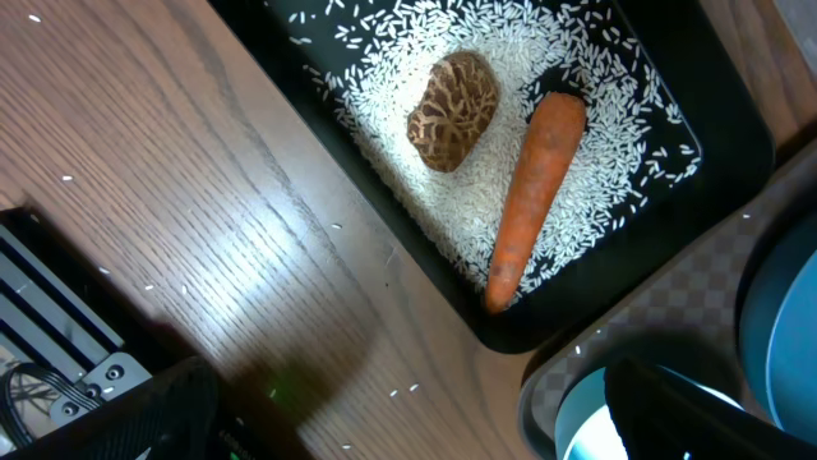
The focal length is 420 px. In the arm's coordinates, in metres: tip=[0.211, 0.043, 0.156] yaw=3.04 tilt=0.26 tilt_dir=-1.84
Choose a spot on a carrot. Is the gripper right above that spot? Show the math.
Carrot: at (559, 116)
Going straight down, the gripper lands at: (399, 237)
Gap right in the image: about 0.084 m
Gap up in the image: about 0.068 m
Image right, in the arm's axes = (cos(yaw), sin(yaw)) = (cos(3.04), sin(3.04)) = (-0.995, 0.101)
Image up, in the arm's axes = (-sin(yaw), cos(yaw)) = (-0.101, -0.995)
Move = gap right * image right + gap up * image up = 0.084 * (-0.995, 0.101) + 0.068 * (-0.101, -0.995) = (-0.090, -0.059) m
New position = tip + move = (0.211, 0.043) + (-0.090, -0.059) = (0.121, -0.016) m
Distance to move = sqrt((-0.090)^2 + (-0.059)^2) = 0.108 m
Lined up (within 0.02 m)? 0.108 >= 0.02, so no
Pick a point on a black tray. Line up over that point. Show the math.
Black tray: at (668, 24)
Going straight down, the gripper lands at: (399, 237)
Gap right in the image: about 0.140 m
Gap up in the image: about 0.116 m
Image right, in the arm's axes = (cos(yaw), sin(yaw)) = (cos(3.04), sin(3.04)) = (-0.995, 0.101)
Image up, in the arm's axes = (-sin(yaw), cos(yaw)) = (-0.101, -0.995)
Move = gap right * image right + gap up * image up = 0.140 * (-0.995, 0.101) + 0.116 * (-0.101, -0.995) = (-0.151, -0.101) m
New position = tip + move = (0.211, 0.043) + (-0.151, -0.101) = (0.060, -0.058) m
Distance to move = sqrt((-0.151)^2 + (-0.101)^2) = 0.182 m
Already lined up (within 0.02 m)? 0.182 >= 0.02, so no
